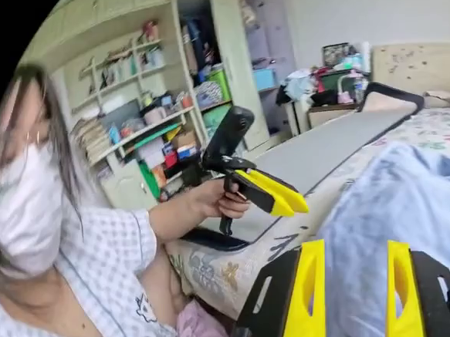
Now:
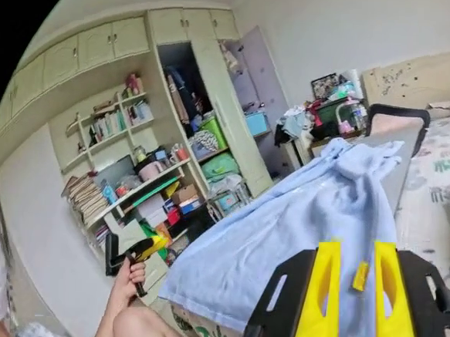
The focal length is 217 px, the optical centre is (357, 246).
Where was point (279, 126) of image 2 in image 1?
[282, 87]
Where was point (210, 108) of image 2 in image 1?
[219, 60]
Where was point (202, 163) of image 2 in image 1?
[204, 113]
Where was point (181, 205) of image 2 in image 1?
[179, 150]
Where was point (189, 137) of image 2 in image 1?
[195, 87]
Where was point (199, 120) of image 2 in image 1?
[208, 71]
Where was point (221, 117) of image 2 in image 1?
[229, 70]
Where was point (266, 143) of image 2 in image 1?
[269, 100]
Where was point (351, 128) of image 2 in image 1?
[350, 100]
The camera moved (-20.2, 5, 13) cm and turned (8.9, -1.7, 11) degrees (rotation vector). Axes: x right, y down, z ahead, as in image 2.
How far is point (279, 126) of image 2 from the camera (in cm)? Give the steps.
In image 1: (282, 87)
Lens distortion: too large to triangulate
Depth: about 201.7 cm
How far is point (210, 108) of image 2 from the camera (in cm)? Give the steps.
In image 1: (219, 60)
Lens distortion: too large to triangulate
Depth: about 185.3 cm
